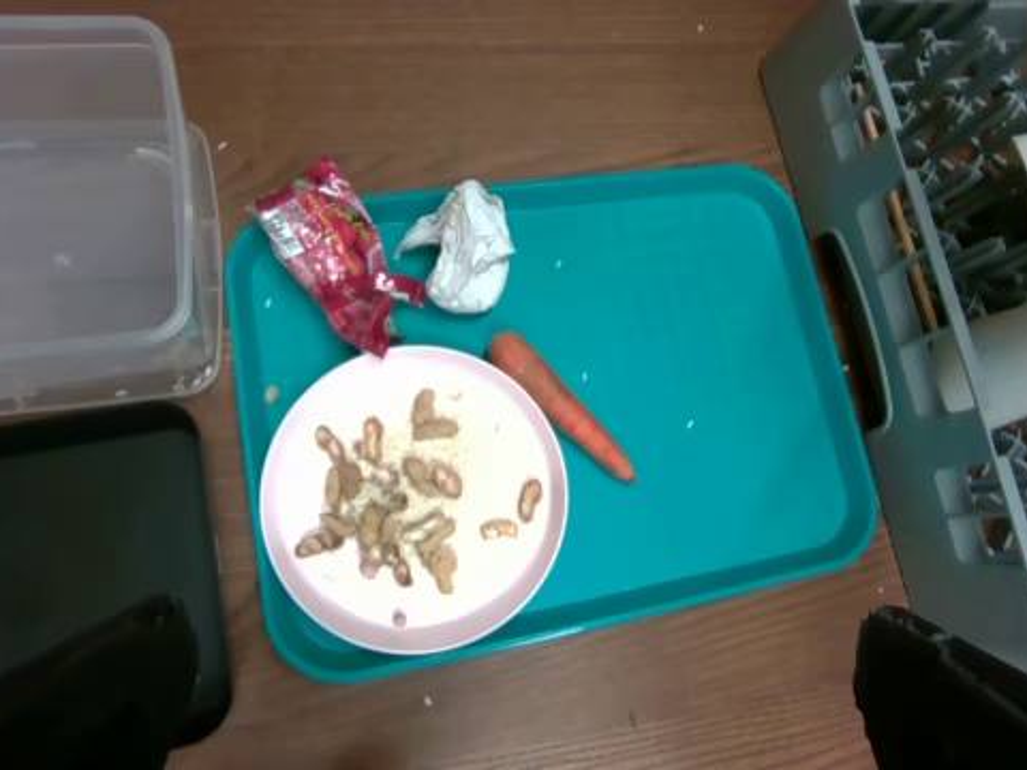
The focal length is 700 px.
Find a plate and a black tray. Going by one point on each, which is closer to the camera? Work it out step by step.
Plate: pixel (482, 428), depth: about 45.3 cm
Black tray: pixel (16, 559), depth: about 39.6 cm
Depths: 39.6 < 45.3
Closer to the camera: black tray
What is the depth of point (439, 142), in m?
0.50
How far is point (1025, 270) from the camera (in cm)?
49.4
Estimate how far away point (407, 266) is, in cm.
47.4
